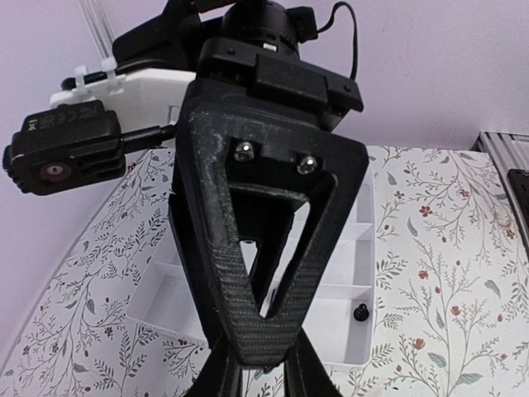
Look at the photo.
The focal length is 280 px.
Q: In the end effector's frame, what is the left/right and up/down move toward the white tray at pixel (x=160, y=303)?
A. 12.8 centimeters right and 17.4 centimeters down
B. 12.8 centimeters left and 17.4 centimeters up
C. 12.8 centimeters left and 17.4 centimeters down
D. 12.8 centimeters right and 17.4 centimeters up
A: C. 12.8 centimeters left and 17.4 centimeters down
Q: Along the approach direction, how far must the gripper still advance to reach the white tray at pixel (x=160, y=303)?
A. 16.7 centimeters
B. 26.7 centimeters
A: A. 16.7 centimeters
